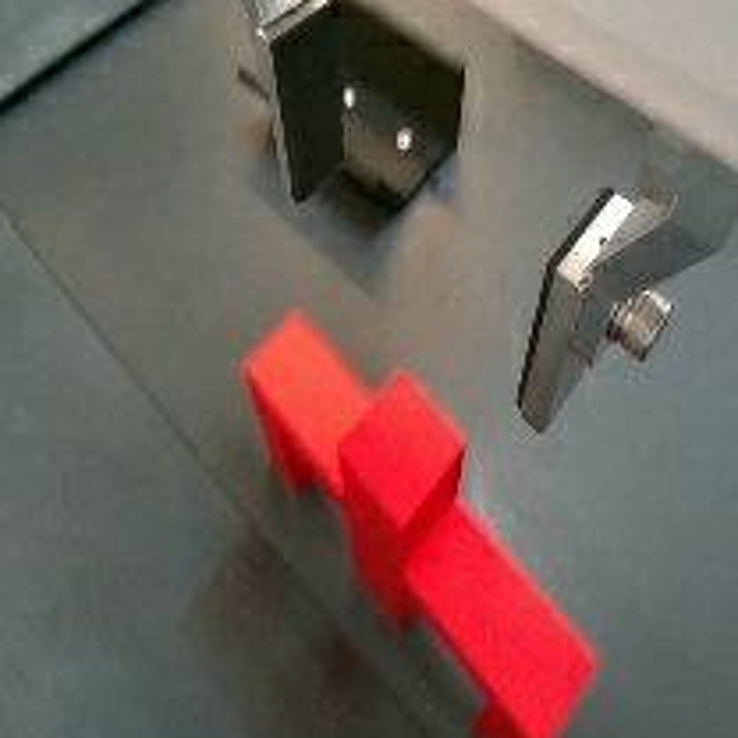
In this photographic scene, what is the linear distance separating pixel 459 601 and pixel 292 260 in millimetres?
205

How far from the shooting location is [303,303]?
331 millimetres

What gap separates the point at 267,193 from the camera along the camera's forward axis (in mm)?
369

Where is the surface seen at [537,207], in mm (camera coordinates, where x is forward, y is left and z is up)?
(354, -109, 78)

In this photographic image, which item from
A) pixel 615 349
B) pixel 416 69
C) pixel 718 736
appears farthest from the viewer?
pixel 416 69

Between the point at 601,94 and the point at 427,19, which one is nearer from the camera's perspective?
the point at 601,94

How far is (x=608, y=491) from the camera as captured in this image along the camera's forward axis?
27.4cm

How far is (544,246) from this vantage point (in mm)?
341

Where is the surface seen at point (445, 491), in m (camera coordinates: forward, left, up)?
(0.187, -0.026, -0.031)

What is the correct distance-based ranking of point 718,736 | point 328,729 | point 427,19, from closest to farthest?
point 328,729
point 718,736
point 427,19

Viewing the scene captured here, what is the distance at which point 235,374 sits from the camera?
31.2cm

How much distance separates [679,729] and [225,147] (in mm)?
365

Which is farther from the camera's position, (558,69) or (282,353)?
(558,69)

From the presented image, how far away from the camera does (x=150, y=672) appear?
0.187 m

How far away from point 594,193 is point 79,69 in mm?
384

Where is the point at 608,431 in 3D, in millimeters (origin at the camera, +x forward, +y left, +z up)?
(287, -127, -25)

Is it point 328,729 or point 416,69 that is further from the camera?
point 416,69

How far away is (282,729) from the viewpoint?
0.641 feet

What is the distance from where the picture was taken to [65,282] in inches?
13.60

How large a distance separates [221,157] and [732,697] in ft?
1.217

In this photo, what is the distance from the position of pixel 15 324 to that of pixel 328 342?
0.160 meters

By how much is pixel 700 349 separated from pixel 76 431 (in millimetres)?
326

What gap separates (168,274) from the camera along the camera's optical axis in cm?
34.4
